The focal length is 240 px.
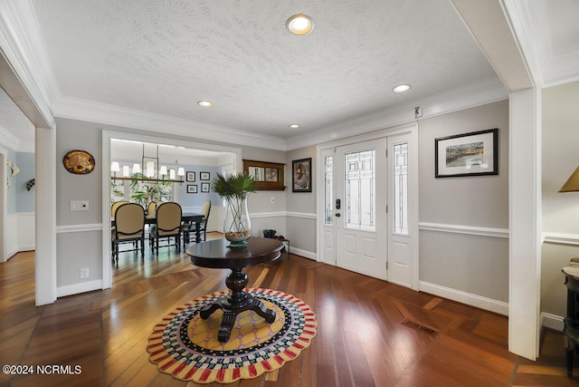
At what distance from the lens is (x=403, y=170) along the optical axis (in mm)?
3270

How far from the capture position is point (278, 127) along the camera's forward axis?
13.7 feet

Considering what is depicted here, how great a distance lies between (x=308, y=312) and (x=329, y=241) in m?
1.84

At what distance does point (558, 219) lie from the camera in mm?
2143

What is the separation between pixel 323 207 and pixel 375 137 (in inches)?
59.0

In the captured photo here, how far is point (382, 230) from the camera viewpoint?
347cm

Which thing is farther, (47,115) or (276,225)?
(276,225)

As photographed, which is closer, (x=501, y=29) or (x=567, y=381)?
(x=501, y=29)

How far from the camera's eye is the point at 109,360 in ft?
5.94

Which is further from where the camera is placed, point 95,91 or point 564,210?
point 95,91

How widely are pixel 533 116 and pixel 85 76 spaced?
390cm

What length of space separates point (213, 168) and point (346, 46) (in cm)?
714

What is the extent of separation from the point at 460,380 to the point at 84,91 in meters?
4.36

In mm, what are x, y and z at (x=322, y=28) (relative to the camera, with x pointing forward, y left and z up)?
(1701, -233, 1160)

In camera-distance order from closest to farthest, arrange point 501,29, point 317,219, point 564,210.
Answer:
point 501,29
point 564,210
point 317,219

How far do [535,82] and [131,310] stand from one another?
412 cm

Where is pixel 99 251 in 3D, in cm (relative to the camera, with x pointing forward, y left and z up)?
(315, 247, -75)

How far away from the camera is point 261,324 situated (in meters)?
2.31

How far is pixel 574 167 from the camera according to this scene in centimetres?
206

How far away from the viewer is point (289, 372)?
5.55 ft

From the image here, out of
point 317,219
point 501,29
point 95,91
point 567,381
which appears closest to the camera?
point 501,29

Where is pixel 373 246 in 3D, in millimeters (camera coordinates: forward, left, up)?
(3605, -1250, -784)

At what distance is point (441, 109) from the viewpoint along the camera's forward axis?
2854mm
